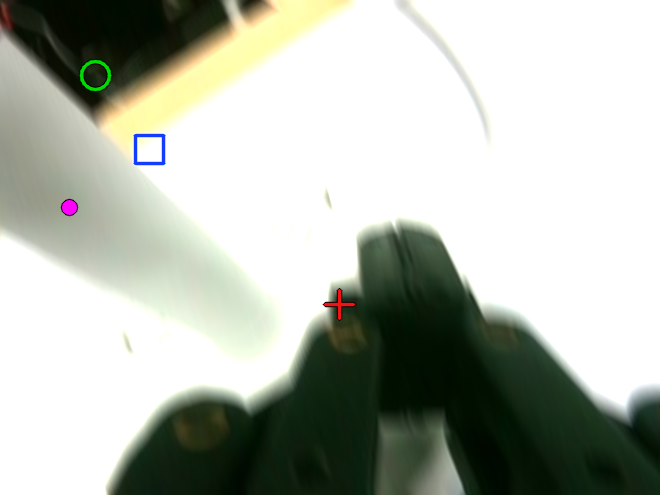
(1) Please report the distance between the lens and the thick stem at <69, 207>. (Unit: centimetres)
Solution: 6.8
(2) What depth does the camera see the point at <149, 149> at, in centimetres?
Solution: 23.9
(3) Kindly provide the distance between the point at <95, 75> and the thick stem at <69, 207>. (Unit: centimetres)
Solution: 159.6
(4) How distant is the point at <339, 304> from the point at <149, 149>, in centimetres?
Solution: 18.8
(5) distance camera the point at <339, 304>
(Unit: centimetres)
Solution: 9.0
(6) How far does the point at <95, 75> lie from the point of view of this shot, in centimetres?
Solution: 141.2
